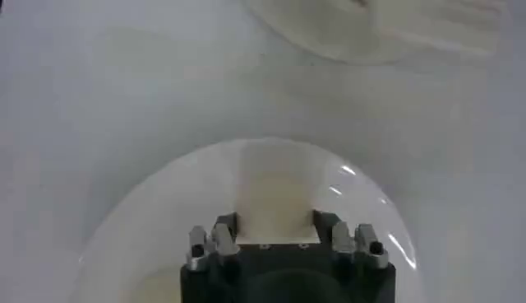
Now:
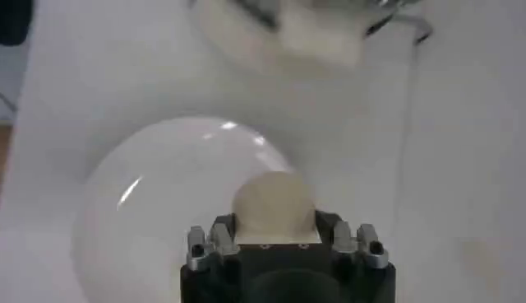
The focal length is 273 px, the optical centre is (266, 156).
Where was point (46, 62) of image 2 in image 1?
[33, 70]
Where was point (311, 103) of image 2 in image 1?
[424, 102]
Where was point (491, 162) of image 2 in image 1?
out of view
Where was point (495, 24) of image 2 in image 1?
out of view
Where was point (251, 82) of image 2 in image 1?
[336, 77]
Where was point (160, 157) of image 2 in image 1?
[210, 205]
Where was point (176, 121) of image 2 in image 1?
[232, 147]
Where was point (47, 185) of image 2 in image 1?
[42, 261]
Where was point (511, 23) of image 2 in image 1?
out of view
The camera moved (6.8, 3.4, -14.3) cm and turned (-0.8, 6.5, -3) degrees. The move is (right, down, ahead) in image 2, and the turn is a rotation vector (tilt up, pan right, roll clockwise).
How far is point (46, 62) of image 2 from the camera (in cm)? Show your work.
In image 1: (33, 70)
Lens distortion: small
With the camera's turn undone = (33, 70) rotated by (0.8, -6.5, 3) degrees = (-22, 41)
Parallax in x = -22 - 46 = -68 px
Pixels from centre = -22 - 266 = -288 px
Depth = (focal length × move right - pixels from centre × move ahead) / parallax = (273 × 6.8 - (-288) × (-14.3)) / (-68) = (1856.4 - 4118.4) / (-68) = -2262 / (-68) = 33.3 cm
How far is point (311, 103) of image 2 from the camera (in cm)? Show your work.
In image 1: (424, 102)
Lens distortion: small
With the camera's turn undone = (424, 102) rotated by (0.8, -6.5, 3) degrees = (388, 108)
Parallax in x = 388 - 311 = 77 px
Pixels from centre = 388 - 266 = 122 px
Depth = (focal length × move right - pixels from centre × move ahead) / parallax = (273 × 6.8 - 122 × (-14.3)) / 77 = (1856.4 - (-1744.6)) / 77 = 3601 / 77 = 46.8 cm
